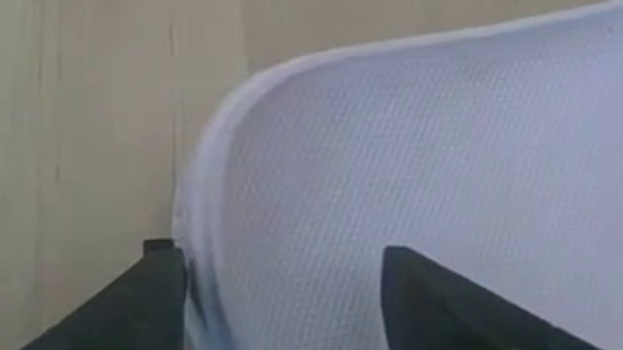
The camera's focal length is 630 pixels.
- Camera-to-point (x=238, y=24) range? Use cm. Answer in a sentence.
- Point (x=238, y=24) sits about 14.6 centimeters away.
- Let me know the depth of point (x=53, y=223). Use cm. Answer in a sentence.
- Its depth is about 12.3 centimeters.
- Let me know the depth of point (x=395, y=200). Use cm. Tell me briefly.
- About 12.6 centimeters from the camera.
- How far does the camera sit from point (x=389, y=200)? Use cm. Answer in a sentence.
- I'd estimate 12.6 centimeters.
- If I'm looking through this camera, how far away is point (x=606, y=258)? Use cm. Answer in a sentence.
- The depth is 14.0 centimeters.
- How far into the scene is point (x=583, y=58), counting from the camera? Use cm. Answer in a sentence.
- I'd estimate 14.7 centimeters.
